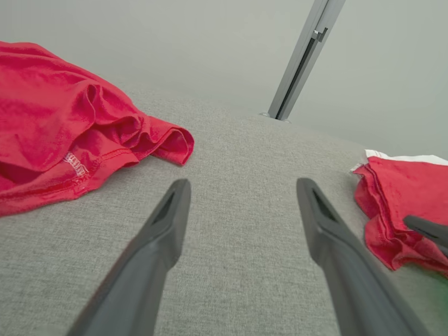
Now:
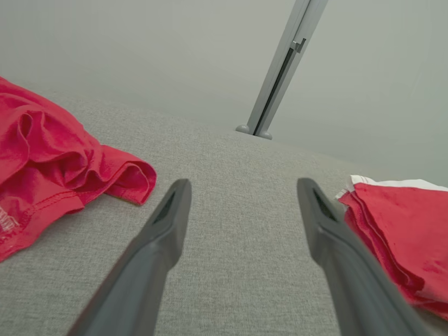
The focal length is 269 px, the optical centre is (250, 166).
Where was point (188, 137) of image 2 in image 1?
[217, 116]
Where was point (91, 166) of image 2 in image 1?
[143, 129]
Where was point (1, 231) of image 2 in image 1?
[76, 176]
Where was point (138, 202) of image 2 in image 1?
[179, 163]
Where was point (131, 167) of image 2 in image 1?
[175, 132]
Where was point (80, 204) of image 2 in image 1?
[136, 159]
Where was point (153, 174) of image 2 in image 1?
[192, 141]
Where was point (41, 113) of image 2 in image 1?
[99, 86]
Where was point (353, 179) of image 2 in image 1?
[368, 153]
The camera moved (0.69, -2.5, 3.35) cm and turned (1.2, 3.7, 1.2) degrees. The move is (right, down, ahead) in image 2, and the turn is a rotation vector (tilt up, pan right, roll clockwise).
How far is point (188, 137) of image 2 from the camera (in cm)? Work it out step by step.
Same point in image 1: (217, 116)
Lens distortion: small
With the camera's turn undone = (217, 116) rotated by (-1.2, -3.7, -1.2) degrees = (198, 122)
Shift in y = 122 − 137 = -15 px
Pixels from centre = 122 − 166 = -44 px
Depth = (focal length × move down − pixels from centre × move ahead) ÷ shift = (269 × (-2.5) − (-44) × 3.35) ÷ (-15) = (-672.5 − (-147.4)) ÷ (-15) = -525.1 ÷ (-15) = 35.0 cm
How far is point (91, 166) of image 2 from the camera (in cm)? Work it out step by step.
Same point in image 1: (143, 129)
Lens distortion: small
With the camera's turn undone = (143, 129) rotated by (-1.2, -3.7, -1.2) degrees = (122, 136)
Shift in x = 122 − 91 = 31 px
Pixels from centre = 122 − 250 = -128 px
Depth = (focal length × move right − pixels from centre × move ahead) ÷ shift = (269 × 0.69 − (-128) × 3.35) ÷ 31 = (185.61 − (-428.8)) ÷ 31 = 614.41 ÷ 31 = 19.8 cm
